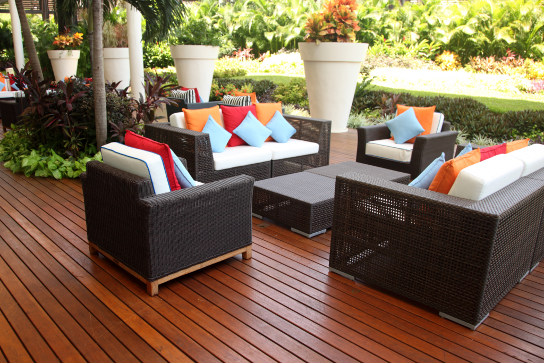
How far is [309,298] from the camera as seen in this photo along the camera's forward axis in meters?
2.49

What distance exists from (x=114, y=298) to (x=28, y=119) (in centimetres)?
381

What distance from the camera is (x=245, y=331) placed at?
2.18m

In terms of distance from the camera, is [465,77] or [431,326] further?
[465,77]

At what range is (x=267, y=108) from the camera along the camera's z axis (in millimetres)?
4926

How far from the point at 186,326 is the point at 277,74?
13.5 m

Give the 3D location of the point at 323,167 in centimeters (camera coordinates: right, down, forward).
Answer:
(53, -15, 423)

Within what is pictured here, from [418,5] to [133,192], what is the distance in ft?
58.4

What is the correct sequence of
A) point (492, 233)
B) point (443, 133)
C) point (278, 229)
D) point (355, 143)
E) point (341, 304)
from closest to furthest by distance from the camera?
point (492, 233) → point (341, 304) → point (278, 229) → point (443, 133) → point (355, 143)

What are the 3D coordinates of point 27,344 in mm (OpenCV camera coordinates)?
(-1196, 798, 2035)

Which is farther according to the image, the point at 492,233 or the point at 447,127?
the point at 447,127

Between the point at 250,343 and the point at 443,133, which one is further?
the point at 443,133

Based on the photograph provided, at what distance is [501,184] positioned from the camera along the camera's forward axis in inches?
91.7

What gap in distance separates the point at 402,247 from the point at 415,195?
32cm

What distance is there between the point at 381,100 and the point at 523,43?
7.15 meters

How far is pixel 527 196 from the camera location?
7.51 ft

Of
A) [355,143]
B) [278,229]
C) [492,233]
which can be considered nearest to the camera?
[492,233]

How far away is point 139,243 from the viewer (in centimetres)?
241

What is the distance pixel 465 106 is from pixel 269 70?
29.4ft

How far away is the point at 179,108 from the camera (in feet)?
23.4

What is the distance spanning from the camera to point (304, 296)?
2523mm

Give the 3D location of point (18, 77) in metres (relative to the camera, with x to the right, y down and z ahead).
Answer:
(-3.37, -1.38, 5.54)

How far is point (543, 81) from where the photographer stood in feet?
33.5
